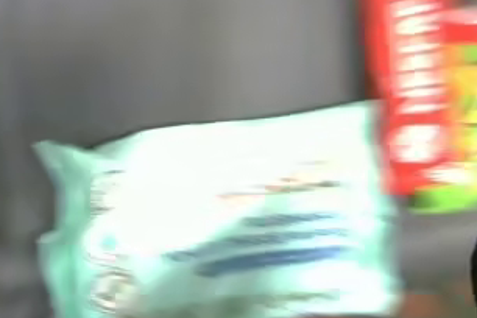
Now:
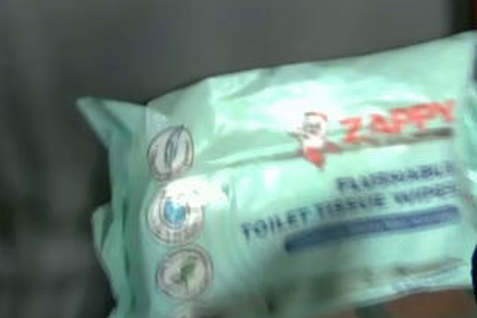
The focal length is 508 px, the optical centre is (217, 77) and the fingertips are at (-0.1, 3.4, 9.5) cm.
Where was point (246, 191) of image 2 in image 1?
[169, 225]
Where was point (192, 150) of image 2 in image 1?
[128, 189]
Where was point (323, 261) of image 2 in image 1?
[231, 286]
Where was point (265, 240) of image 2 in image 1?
[183, 267]
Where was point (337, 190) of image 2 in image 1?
[246, 228]
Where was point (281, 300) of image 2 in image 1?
out of view
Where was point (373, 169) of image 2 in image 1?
[277, 211]
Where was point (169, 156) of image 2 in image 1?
[108, 194]
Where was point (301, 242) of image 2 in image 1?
[213, 270]
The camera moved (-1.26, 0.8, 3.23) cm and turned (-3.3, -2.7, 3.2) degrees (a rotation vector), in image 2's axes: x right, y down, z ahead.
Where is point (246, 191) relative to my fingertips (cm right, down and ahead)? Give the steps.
In image 1: (169, 225)
Lens distortion: small
Corrected for the turn = (169, 225) rotated by (3.3, 2.7, -3.2) degrees = (201, 195)
Parallax in x = 201 - 246 = -45 px
Pixels from centre = 201 - 217 = -16 px
Depth = (focal length × move right - pixels from centre × move ahead) / parallax = (508 × (-1.26) - (-16) × 3.23) / (-45) = (-640.08 - (-51.68)) / (-45) = -588.4 / (-45) = 13.1 cm
Right of the camera = (x - centre x) × depth / focal length = (246 - 217) × 13.1 / 508 = 0.7 cm
Down from the camera = (y - centre y) × depth / focal length = (191 - 77) × 13.1 / 508 = 2.9 cm
From the fingertips = (right, down, depth) - fingertips = (0.7, 2.9, 13.1) - (-0.1, 3.4, 9.5) = (0.8, -0.5, 3.6) cm
Between the fingers? no
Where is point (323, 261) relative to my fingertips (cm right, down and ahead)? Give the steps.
In image 1: (231, 286)
Lens distortion: small
Corrected for the turn = (231, 286) rotated by (3.3, 2.7, -3.2) degrees = (265, 251)
Parallax in x = 265 - 323 = -58 px
Pixels from centre = 265 - 217 = 48 px
Depth = (focal length × move right - pixels from centre × move ahead) / parallax = (508 × (-1.26) - 48 × 3.23) / (-58) = (-640.08 - 155.04) / (-58) = -795.12 / (-58) = 13.7 cm
Right of the camera = (x - centre x) × depth / focal length = (323 - 217) × 13.7 / 508 = 2.9 cm
Down from the camera = (y - centre y) × depth / focal length = (261 - 77) × 13.7 / 508 = 5.0 cm
From the fingertips = (right, down, depth) - fingertips = (2.9, 5.0, 13.7) - (-0.1, 3.4, 9.5) = (3.0, 1.6, 4.2) cm
Between the fingers? no
